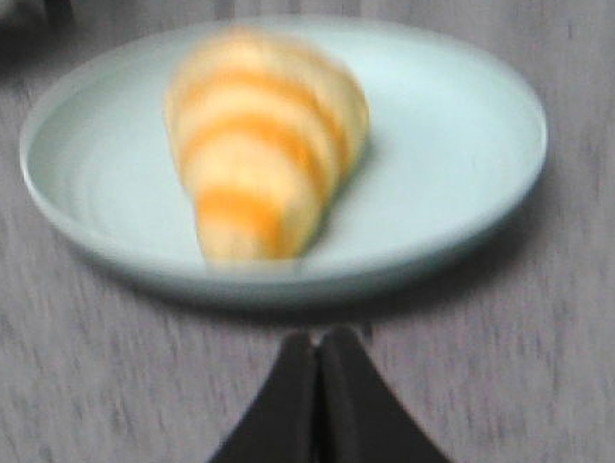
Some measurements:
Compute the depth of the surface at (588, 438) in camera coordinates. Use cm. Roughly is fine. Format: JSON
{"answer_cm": 18}
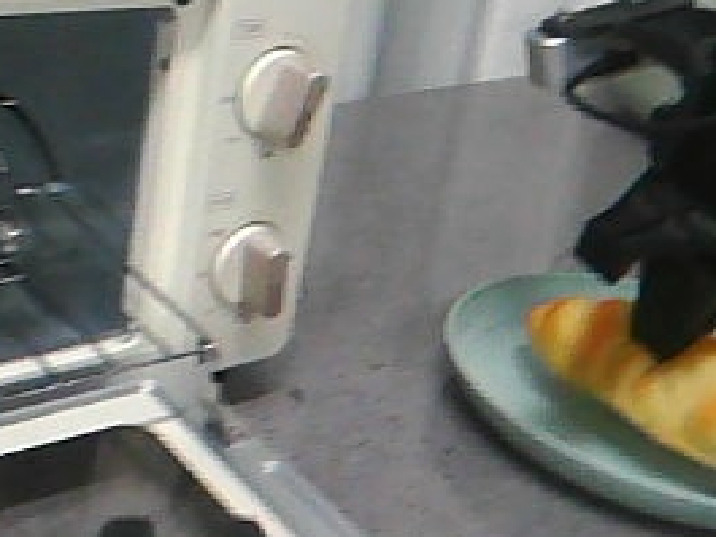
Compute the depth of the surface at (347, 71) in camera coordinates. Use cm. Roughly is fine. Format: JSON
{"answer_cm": 99}
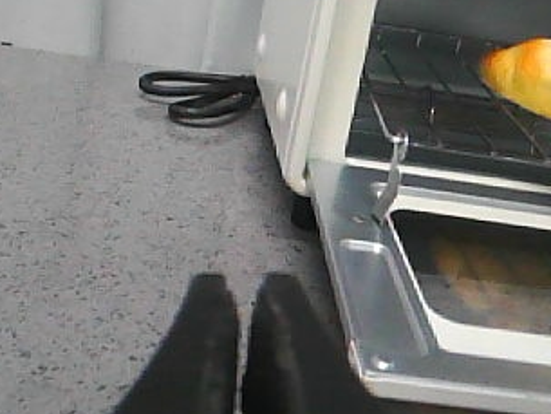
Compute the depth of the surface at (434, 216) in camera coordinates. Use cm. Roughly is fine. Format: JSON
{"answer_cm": 40}
